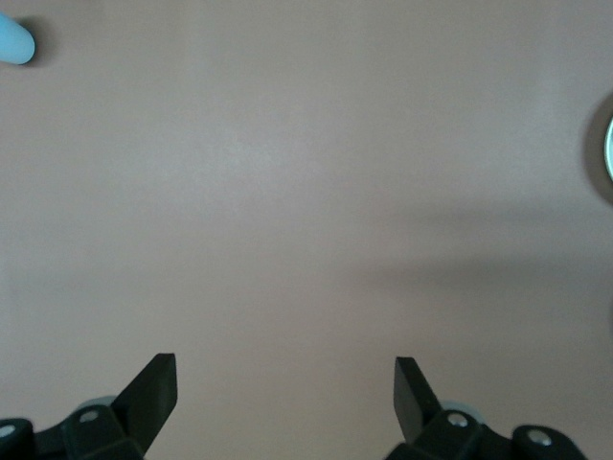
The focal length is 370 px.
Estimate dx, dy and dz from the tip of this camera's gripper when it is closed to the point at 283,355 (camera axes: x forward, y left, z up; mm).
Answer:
(440, 31, -135)

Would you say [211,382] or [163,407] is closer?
[163,407]

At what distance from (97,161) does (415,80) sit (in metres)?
0.510

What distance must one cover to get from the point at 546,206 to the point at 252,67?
1.579ft

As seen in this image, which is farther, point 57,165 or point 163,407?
point 57,165

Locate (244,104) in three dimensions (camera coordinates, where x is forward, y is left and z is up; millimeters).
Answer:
(562, 98, 196)

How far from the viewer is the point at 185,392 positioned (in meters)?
0.629

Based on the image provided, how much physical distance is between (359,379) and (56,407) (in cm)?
54.1

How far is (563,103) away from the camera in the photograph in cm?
52.1

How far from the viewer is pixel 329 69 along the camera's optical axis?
54.5cm

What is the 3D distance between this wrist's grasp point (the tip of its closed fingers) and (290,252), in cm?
42.0

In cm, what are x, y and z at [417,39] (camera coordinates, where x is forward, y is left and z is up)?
(52.9, -15.4, 27.9)

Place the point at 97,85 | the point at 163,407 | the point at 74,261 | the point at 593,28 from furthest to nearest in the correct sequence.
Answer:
the point at 74,261 > the point at 97,85 > the point at 593,28 > the point at 163,407

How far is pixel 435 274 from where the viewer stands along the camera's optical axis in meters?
0.566

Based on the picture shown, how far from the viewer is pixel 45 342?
0.642 meters

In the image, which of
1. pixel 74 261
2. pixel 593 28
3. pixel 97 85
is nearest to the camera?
pixel 593 28

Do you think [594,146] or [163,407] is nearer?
[163,407]

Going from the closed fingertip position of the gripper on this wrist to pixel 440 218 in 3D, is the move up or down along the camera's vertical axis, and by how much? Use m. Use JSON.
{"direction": "up", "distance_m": 0.086}

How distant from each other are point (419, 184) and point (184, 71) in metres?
0.396

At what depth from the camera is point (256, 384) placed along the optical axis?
2.018ft

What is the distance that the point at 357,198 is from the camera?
56.3 centimetres

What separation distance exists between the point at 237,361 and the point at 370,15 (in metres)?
0.571

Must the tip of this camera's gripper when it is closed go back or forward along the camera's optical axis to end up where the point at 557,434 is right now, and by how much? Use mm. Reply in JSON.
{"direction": "back", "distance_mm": 67}

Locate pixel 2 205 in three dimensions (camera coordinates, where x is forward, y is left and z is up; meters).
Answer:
(0.618, 0.516, 0.048)

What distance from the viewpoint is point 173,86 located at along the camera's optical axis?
1.865 feet

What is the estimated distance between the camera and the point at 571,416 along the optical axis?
0.573 m

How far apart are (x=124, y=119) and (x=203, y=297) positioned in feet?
1.016
